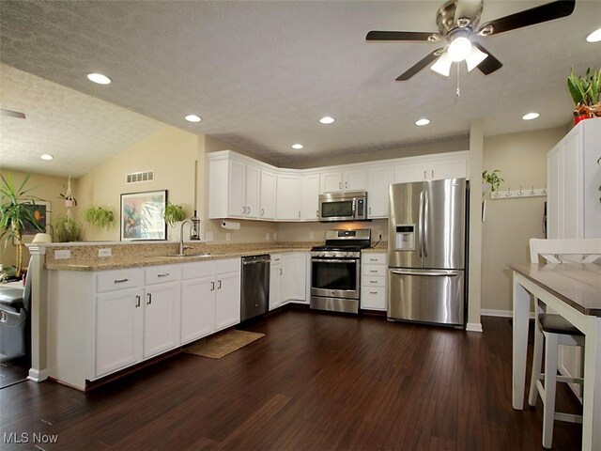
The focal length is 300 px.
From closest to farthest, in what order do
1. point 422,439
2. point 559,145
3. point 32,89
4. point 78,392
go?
point 422,439 < point 78,392 < point 559,145 < point 32,89

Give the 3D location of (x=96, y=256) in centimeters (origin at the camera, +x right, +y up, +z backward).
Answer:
(-186, -29, -276)

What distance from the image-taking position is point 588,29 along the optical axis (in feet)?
6.69

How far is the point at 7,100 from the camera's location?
4.25 m

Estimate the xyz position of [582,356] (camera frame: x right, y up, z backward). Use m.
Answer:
(1.92, -0.89, -2.05)

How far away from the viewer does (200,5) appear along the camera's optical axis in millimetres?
1812

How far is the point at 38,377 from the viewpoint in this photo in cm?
237

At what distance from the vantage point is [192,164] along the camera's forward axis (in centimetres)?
529

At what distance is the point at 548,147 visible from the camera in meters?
4.12

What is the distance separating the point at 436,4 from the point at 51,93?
4978mm

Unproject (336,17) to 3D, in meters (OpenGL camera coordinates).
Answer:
(0.23, 1.31, -1.90)

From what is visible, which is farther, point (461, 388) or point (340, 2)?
point (461, 388)

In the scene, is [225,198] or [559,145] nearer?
[559,145]

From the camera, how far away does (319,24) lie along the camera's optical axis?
1.97 metres

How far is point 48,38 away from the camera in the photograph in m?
2.10

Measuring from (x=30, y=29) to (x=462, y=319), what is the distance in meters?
4.86

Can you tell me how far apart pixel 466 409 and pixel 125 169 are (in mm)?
6732

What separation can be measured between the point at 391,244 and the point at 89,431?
3.60m

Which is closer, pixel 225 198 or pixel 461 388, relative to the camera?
pixel 461 388

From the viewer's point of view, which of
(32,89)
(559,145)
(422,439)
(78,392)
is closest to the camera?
(422,439)

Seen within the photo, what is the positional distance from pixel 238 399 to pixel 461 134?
4.27 metres

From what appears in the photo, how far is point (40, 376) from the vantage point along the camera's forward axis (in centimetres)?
238

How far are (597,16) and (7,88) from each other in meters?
6.15
